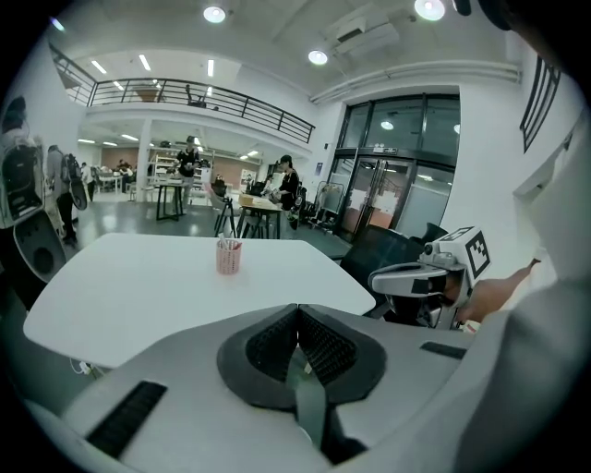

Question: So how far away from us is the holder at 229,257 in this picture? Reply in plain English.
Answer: In camera coordinates, the holder at 229,257 has a depth of 0.43 metres.

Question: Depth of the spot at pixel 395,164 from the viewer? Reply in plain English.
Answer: Relative to the camera, the spot at pixel 395,164 sits at a depth of 2.76 metres.

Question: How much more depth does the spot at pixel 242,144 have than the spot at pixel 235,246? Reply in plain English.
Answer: Relative to the spot at pixel 235,246, the spot at pixel 242,144 is further back by 3.87 metres.

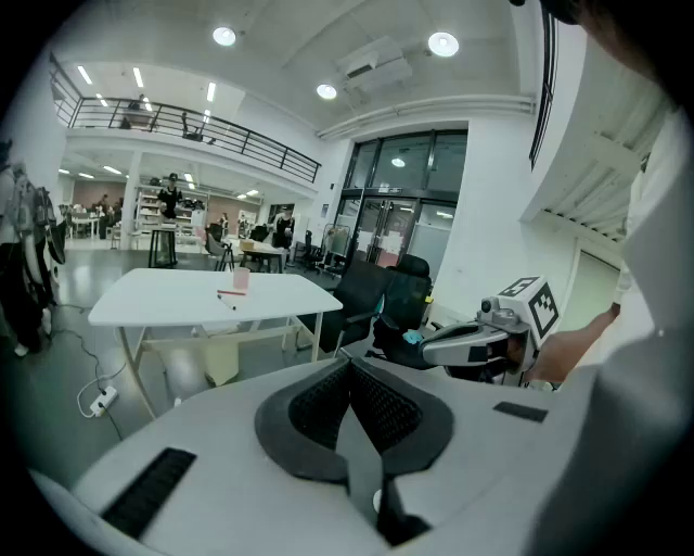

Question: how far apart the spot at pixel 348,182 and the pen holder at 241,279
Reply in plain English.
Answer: A straight line from the spot at pixel 348,182 to the pen holder at 241,279 would be 5.20 metres long.

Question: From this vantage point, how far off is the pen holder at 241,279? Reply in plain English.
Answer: The distance from the camera to the pen holder at 241,279 is 0.77 metres.

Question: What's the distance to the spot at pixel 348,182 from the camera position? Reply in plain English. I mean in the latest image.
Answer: The distance from the camera to the spot at pixel 348,182 is 4.91 metres.

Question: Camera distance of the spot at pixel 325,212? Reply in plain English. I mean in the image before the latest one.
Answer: Looking through the camera, the spot at pixel 325,212 is about 4.48 metres away.

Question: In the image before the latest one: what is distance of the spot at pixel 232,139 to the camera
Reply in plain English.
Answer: Along the camera's viewing axis, the spot at pixel 232,139 is 3.98 metres out.

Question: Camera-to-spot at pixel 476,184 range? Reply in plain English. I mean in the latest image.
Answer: The estimated depth of the spot at pixel 476,184 from the camera is 2.38 metres.

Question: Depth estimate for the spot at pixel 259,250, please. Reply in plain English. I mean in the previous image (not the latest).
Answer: Measured from the camera, the spot at pixel 259,250 is 0.67 metres away.

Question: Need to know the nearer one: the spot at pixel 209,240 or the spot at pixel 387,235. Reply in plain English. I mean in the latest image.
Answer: Measured from the camera, the closer of the spot at pixel 209,240 and the spot at pixel 387,235 is the spot at pixel 209,240.

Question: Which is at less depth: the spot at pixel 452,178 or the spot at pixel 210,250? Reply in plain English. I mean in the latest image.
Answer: Of the spot at pixel 452,178 and the spot at pixel 210,250, the shallower in depth is the spot at pixel 210,250.

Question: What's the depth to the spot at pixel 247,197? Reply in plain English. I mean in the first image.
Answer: Measured from the camera, the spot at pixel 247,197 is 1.70 metres away.

